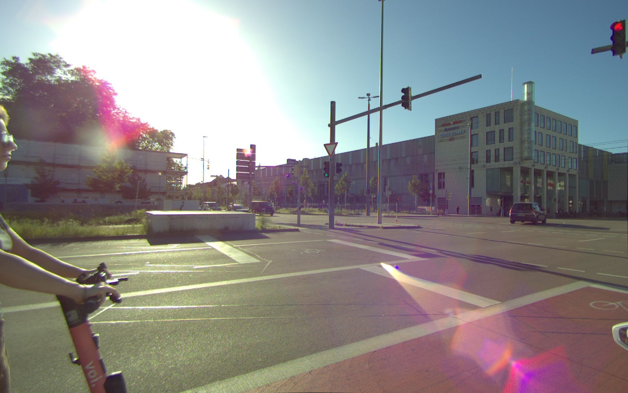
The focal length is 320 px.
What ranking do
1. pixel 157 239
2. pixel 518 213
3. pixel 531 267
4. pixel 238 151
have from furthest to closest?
pixel 238 151, pixel 518 213, pixel 157 239, pixel 531 267

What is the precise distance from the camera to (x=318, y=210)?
45.5 m

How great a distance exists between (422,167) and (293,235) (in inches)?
2769

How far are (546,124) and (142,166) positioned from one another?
7590cm

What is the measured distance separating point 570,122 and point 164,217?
89779 millimetres

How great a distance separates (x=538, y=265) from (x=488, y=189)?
63882 millimetres

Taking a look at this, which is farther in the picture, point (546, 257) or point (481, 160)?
point (481, 160)

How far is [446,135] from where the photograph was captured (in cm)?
7151

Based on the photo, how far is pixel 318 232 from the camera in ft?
42.5

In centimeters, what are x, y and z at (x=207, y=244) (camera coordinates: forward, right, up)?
(950, -320, -128)

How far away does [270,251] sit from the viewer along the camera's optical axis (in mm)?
8477

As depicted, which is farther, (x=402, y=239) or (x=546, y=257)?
(x=402, y=239)

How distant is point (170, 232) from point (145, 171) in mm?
37976

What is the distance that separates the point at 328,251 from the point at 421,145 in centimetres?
7408

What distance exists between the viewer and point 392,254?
8423 millimetres

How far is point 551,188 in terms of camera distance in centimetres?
6831

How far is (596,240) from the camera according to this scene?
41.1ft

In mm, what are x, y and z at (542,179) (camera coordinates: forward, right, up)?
(65712, 46157, 3695)

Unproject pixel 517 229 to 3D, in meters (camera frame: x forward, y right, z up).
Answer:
(17.50, 10.94, -1.58)

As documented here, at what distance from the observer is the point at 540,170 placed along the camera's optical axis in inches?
2585

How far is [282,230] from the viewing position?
43.0 ft

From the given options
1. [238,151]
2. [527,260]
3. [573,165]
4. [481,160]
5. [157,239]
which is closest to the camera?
[527,260]

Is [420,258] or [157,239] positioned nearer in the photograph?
[420,258]
